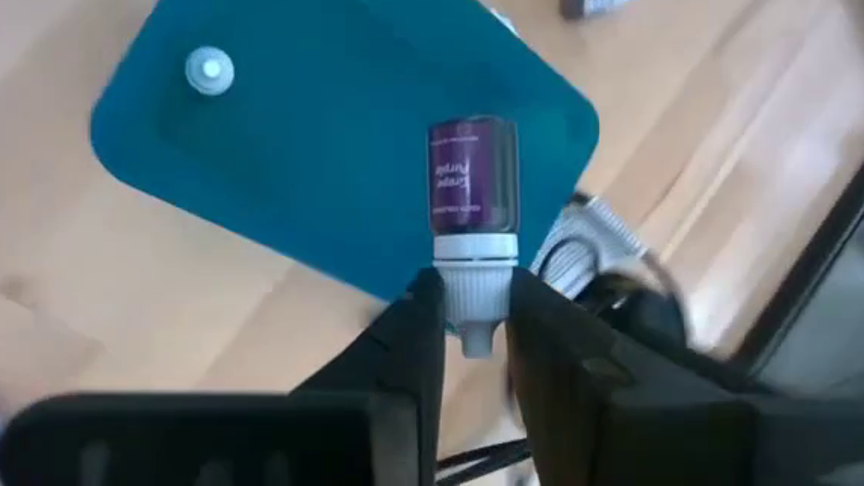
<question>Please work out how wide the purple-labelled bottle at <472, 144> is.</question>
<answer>1.6 cm</answer>
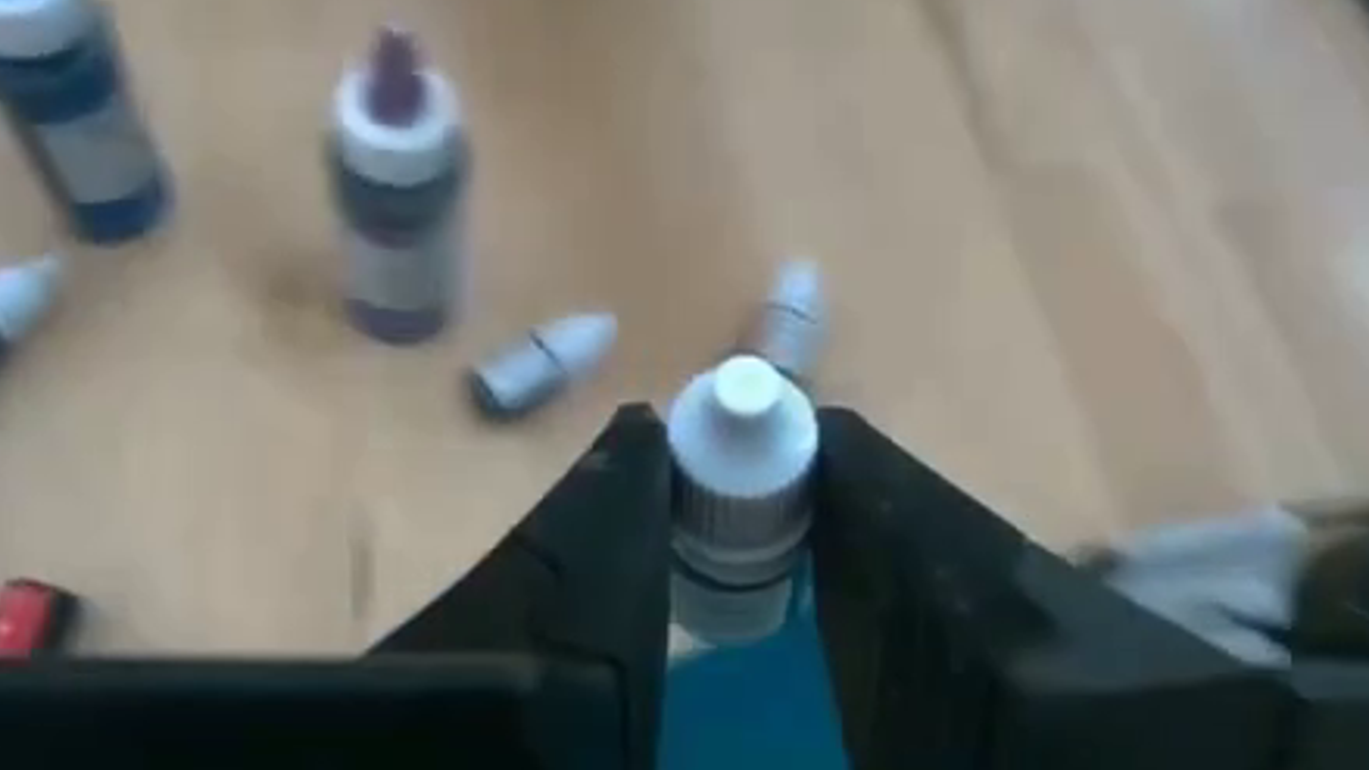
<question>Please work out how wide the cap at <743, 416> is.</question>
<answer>1.2 cm</answer>
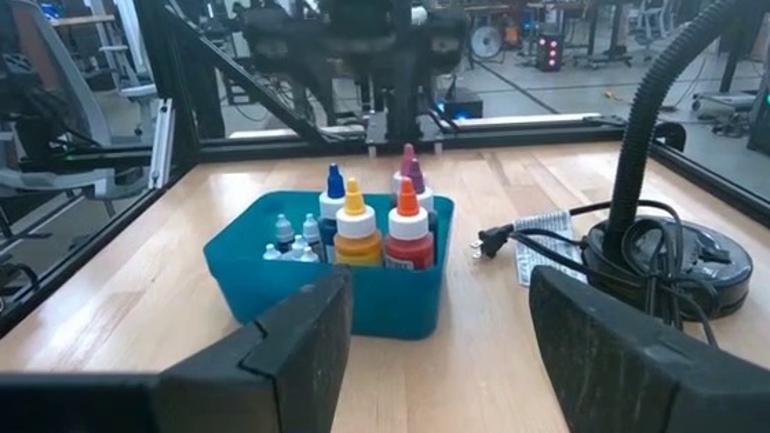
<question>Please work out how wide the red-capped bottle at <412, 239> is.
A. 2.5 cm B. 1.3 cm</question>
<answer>A</answer>
